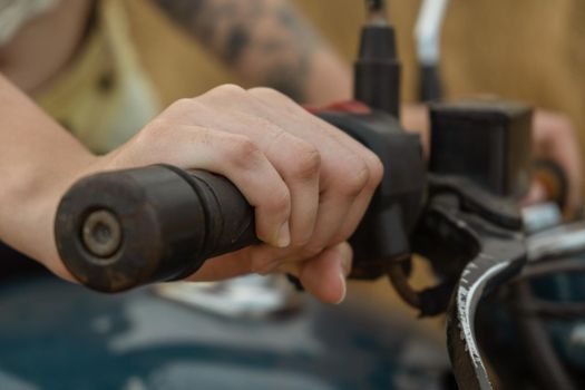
Find which of the black rubber handlebar grip at column 148, row 225 and point column 303, row 224 lies farther from the camera.
Point column 303, row 224.
How distant is the black rubber handlebar grip at column 148, row 225 from point column 303, row 224 (millimetres)?
~88 millimetres.
Would you say point column 282, row 106 sits under 250 millimetres away from the camera? Return a boolean.
False
Taking depth into account, what's the distance between point column 485, row 240 and point column 488, row 263 (millimetres)?
~34 millimetres.
what depth is point column 488, row 263 at
I need it in millimetres.
~556 millimetres.
